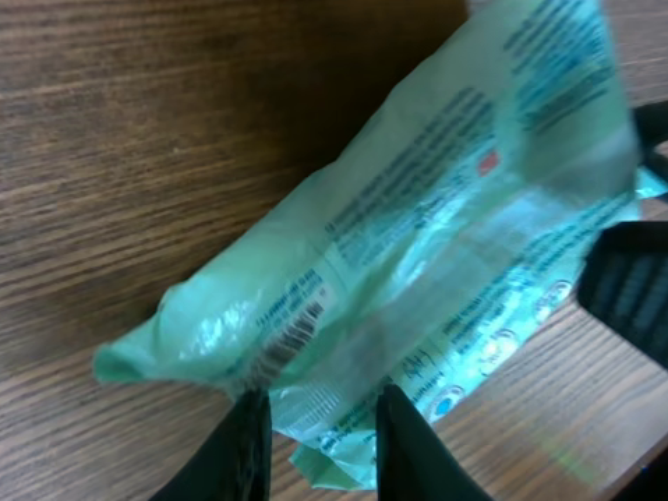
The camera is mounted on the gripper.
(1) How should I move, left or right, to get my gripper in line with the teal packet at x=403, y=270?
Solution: right
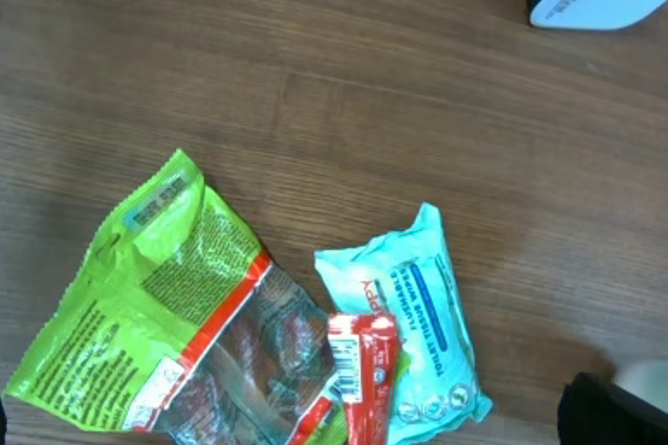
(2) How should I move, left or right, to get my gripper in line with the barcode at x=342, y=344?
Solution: right
